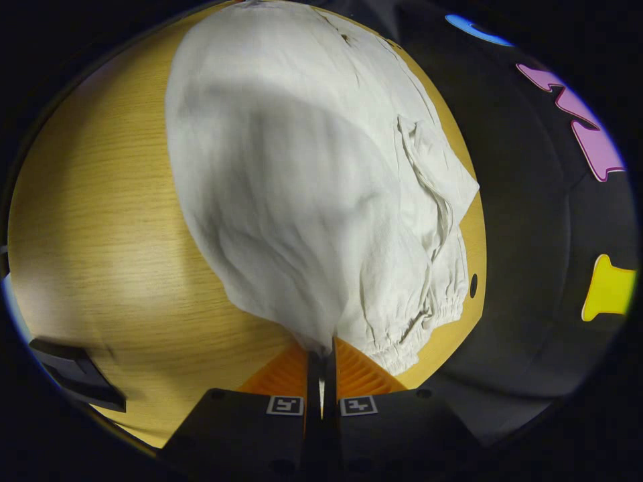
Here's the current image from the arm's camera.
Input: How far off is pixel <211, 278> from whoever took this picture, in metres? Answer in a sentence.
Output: The estimated depth of pixel <211, 278> from the camera is 0.109 m.
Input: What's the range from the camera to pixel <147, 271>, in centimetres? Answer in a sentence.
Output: Along the camera's viewing axis, pixel <147, 271> is 8.7 cm out.
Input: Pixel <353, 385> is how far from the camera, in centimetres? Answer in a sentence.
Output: The range from the camera to pixel <353, 385> is 7.9 cm.
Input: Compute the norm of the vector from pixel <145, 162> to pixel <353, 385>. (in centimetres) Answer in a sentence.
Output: distance from pixel <145, 162> to pixel <353, 385> is roughly 17.4 cm
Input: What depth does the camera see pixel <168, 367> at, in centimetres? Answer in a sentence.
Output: The camera is separated from pixel <168, 367> by 8.5 cm.
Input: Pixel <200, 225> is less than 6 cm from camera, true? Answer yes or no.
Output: no
